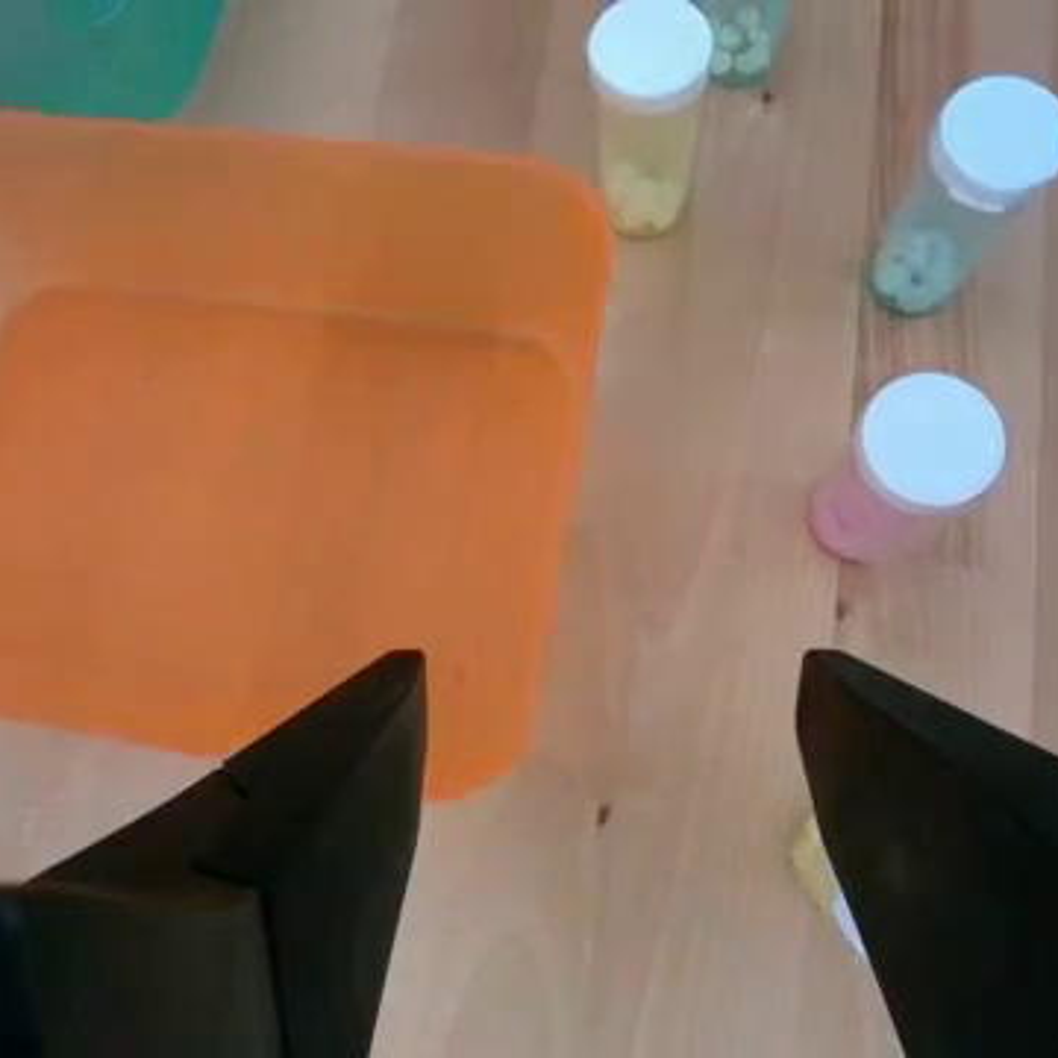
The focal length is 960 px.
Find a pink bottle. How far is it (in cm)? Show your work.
Location: (927, 459)
Opposite edges: (859, 427), (948, 516)
Size in pixels = √((948 − 859)² + (516 − 427)²) = 126 px
True size ≈ 2.3 cm
Depth = focal length × true size ÷ size in pixels = 960 × 2.3 ÷ 126 = 17.5 cm
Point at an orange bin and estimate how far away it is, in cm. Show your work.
Location: (130, 454)
Opposite edges: (68, 727), (174, 130)
Size in pixels = √((174 − 68)² + (727 − 130)²) = 606 px
True size ≈ 14.8 cm
Depth = focal length × true size ÷ size in pixels = 960 × 14.8 ÷ 606 = 23.4 cm
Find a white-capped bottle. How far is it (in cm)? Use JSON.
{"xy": [1003, 121], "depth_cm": 19.2}
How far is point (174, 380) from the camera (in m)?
0.26
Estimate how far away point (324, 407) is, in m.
0.26
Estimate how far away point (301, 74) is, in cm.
28.2
